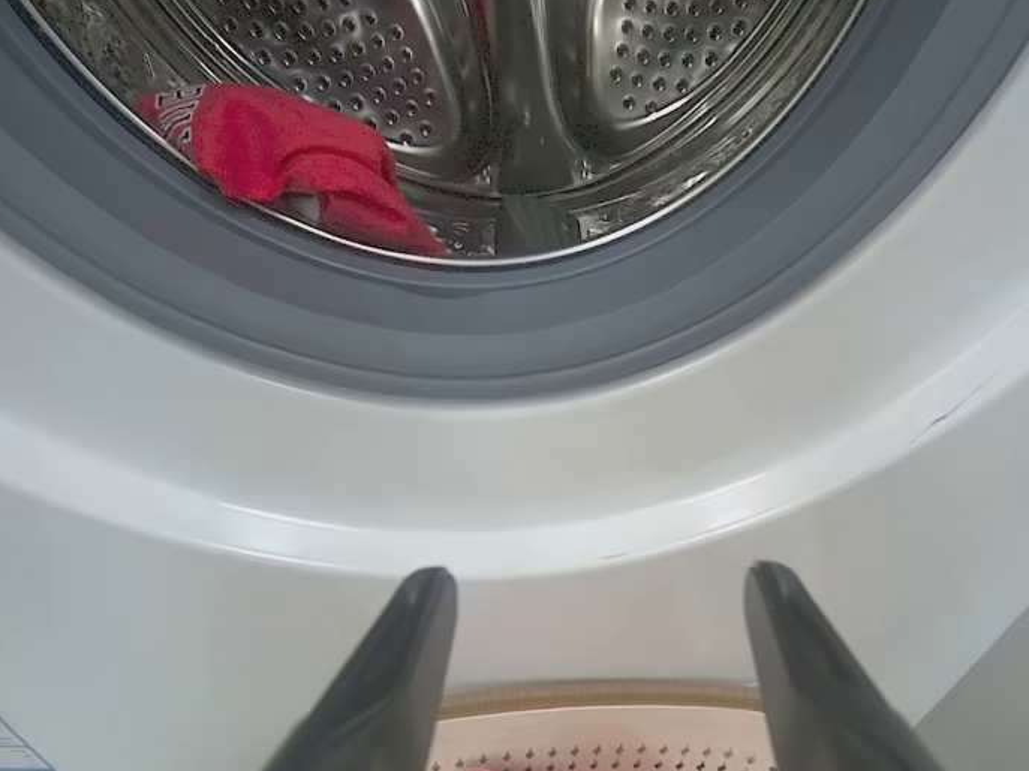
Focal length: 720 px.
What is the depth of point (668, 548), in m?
0.300
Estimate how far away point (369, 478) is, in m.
0.279
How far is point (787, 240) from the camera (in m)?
0.223
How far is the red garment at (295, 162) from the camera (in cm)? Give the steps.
Real size ≈ 3.6 cm
Opposite edges: (284, 195), (316, 104)
Size in pixels = √((316 - 284)² + (195 - 104)²) = 96 px
Distance = focal length × real size / size in pixels = 720 × 3.6 / 96 = 27.0 cm
